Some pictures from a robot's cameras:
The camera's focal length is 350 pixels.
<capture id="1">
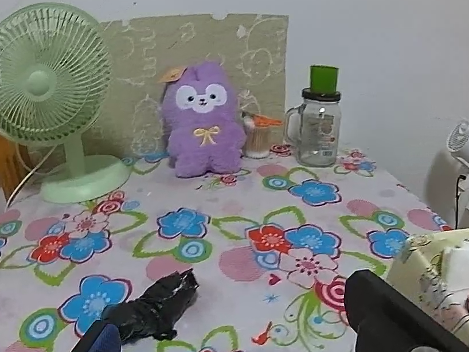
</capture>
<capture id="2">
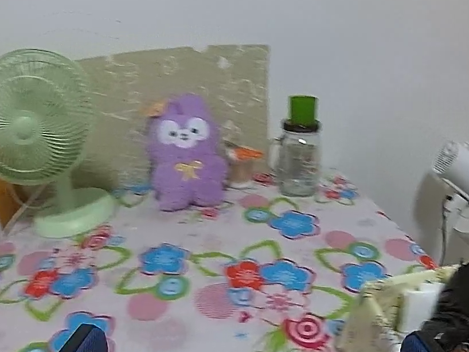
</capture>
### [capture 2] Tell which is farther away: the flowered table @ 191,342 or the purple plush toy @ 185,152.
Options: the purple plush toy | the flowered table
the purple plush toy

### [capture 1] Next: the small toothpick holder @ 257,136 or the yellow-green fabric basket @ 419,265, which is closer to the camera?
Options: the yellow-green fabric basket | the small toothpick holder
the yellow-green fabric basket

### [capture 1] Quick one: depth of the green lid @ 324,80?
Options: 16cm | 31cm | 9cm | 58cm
58cm

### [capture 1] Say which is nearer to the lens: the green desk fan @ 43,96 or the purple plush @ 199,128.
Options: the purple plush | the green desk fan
the green desk fan

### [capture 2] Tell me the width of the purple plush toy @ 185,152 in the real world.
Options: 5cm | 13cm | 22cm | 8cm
13cm

